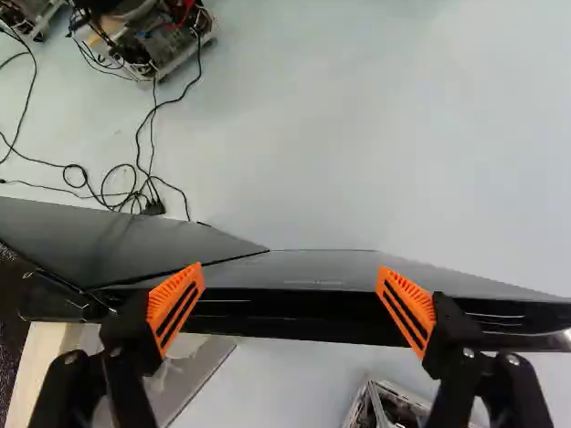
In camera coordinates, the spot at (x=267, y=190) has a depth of 106.1 cm.
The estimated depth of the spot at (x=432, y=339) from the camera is 10.7 cm.
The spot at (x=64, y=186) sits 128.6 cm from the camera.
